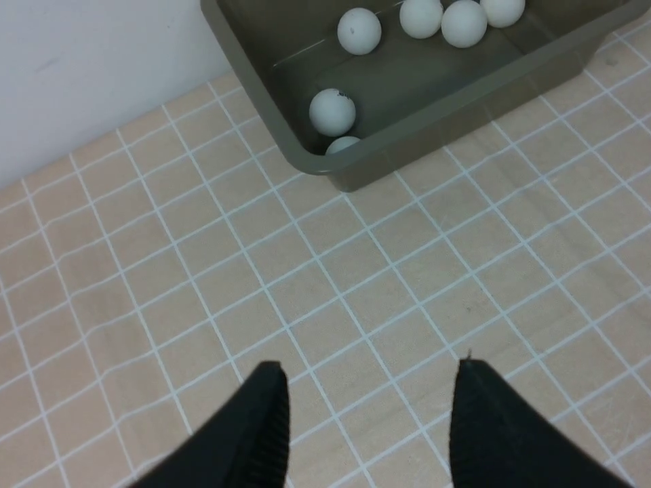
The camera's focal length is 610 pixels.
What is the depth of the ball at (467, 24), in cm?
53.0
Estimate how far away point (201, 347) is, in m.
0.472
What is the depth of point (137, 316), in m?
0.490
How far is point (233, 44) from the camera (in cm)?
48.3
